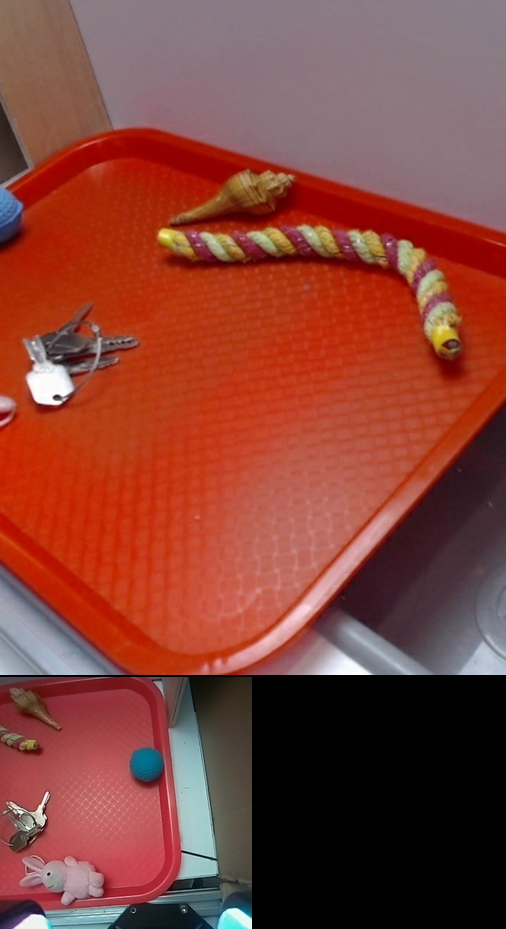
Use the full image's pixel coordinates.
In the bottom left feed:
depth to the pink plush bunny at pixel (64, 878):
0.263 m
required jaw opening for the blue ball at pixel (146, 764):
0.041 m
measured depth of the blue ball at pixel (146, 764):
0.269 m
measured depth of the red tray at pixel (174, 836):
0.279 m
